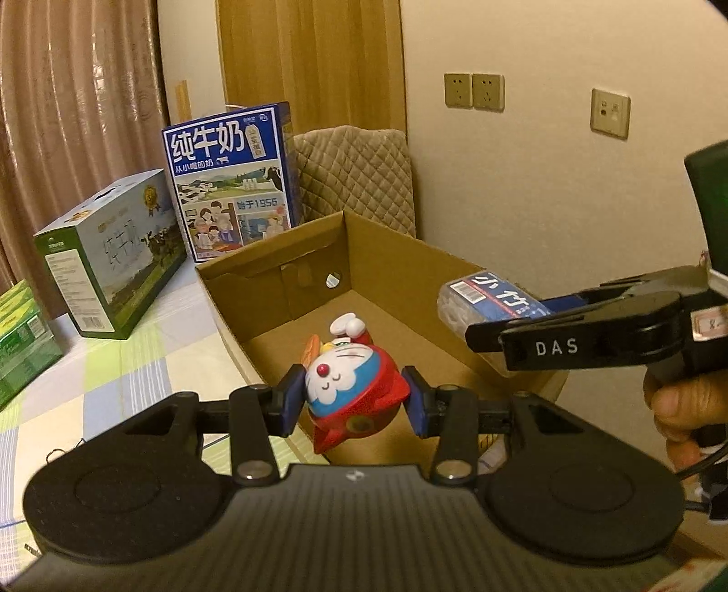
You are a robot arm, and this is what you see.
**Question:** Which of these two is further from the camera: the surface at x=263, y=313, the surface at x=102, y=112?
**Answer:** surface at x=102, y=112

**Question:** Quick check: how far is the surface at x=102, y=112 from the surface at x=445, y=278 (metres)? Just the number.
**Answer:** 1.400

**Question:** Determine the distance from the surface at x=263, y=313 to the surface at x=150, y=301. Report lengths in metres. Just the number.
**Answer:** 0.264

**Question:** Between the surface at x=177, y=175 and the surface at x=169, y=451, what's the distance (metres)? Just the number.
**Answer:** 0.613

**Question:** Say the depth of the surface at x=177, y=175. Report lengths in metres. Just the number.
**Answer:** 0.542

